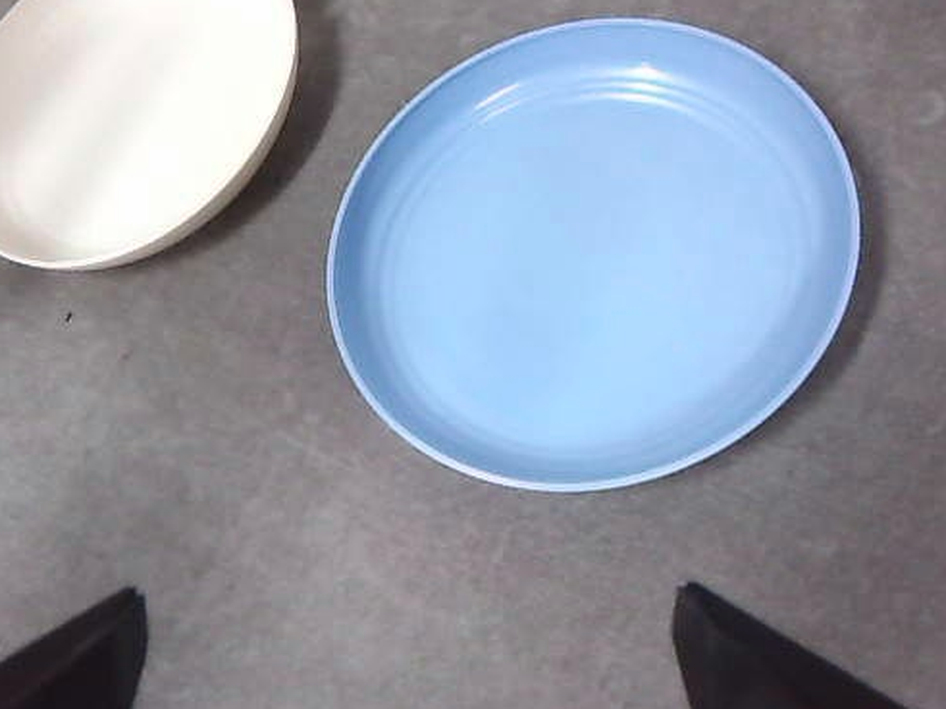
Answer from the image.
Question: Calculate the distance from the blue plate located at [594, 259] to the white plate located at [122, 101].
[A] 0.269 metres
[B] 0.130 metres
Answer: [A] 0.269 metres

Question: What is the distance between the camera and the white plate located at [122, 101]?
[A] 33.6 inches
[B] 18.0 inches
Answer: [B] 18.0 inches

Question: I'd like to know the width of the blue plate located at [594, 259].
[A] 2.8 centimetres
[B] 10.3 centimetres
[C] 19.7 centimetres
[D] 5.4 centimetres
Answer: [C] 19.7 centimetres

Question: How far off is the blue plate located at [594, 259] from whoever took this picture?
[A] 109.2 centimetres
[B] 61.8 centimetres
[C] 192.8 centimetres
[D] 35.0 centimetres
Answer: [D] 35.0 centimetres

